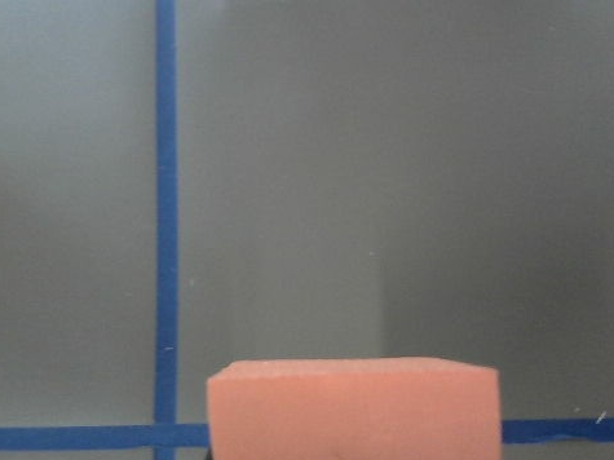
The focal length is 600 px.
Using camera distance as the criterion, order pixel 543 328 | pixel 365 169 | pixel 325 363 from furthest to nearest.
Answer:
1. pixel 365 169
2. pixel 543 328
3. pixel 325 363

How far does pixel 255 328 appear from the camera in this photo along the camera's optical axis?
0.260 meters

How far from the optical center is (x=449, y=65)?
28.5 cm

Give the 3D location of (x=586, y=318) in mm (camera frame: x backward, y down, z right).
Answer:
(-253, 37, 118)

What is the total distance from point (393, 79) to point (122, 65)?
13.2cm

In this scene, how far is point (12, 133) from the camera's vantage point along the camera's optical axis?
0.289 meters

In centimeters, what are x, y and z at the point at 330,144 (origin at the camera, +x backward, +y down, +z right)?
(-27.9, -4.0, 1.1)

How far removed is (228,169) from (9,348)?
0.414ft

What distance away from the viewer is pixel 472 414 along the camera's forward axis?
0.394 feet

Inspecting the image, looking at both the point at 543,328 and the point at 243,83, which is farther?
the point at 243,83

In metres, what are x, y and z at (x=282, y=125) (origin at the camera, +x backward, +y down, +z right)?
(-0.282, -0.049, -0.012)

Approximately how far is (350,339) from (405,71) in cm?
12.8

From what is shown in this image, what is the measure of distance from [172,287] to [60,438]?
0.080 metres

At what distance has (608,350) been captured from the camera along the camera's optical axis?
0.820 feet

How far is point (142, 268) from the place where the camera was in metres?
0.269

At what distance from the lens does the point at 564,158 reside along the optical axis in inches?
10.66

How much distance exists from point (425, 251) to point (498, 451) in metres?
0.150

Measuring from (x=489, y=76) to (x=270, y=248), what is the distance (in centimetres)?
12.9

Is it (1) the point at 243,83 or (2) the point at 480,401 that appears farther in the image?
(1) the point at 243,83

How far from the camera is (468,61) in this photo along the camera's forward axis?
285 millimetres

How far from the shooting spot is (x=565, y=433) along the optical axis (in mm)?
243

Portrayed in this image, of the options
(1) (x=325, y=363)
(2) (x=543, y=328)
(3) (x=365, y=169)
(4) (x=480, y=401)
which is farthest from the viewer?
(3) (x=365, y=169)
